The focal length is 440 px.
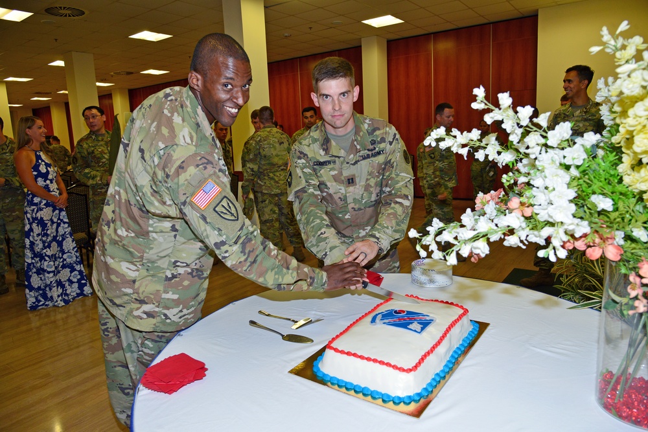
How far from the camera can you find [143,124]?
4.25 ft

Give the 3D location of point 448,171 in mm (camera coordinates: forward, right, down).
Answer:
(5004, 1409, -500)

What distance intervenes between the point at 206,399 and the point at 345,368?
33 cm

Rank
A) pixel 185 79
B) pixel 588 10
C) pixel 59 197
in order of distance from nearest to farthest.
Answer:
pixel 59 197
pixel 588 10
pixel 185 79

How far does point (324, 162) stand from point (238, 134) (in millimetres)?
4598

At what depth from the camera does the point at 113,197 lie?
4.52 ft

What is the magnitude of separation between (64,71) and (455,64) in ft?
30.0

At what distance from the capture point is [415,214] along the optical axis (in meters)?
7.57

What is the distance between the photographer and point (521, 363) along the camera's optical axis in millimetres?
1114

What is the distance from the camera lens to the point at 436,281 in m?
1.68

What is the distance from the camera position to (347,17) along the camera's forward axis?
23.1ft

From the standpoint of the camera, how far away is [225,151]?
5.97 meters

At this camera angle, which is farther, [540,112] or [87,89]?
[87,89]

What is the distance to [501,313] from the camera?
1431mm

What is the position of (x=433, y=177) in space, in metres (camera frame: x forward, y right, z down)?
(5.06, 1.26, -0.45)

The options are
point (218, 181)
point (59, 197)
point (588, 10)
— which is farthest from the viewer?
point (588, 10)

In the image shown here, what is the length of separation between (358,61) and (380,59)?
60 centimetres

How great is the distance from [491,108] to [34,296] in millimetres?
4222

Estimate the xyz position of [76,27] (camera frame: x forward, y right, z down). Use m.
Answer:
(6.93, -3.89, -2.96)

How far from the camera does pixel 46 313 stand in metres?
3.77

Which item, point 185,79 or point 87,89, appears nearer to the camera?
point 87,89

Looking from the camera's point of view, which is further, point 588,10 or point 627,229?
point 588,10

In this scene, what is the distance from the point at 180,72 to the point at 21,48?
4.02 m
